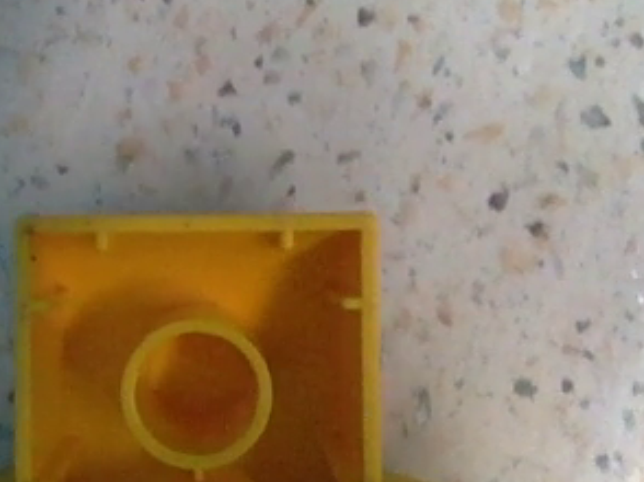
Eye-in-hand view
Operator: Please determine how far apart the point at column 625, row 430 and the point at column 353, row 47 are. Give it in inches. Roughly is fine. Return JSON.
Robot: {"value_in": 2}
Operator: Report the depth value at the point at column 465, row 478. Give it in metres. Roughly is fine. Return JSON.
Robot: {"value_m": 0.10}
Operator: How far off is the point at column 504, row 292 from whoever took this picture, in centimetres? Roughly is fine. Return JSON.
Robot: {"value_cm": 10}
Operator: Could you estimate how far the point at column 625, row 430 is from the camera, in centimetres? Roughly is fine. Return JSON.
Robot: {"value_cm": 10}
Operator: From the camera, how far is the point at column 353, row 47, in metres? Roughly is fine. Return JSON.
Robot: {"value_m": 0.10}
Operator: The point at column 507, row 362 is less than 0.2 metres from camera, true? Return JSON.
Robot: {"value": true}
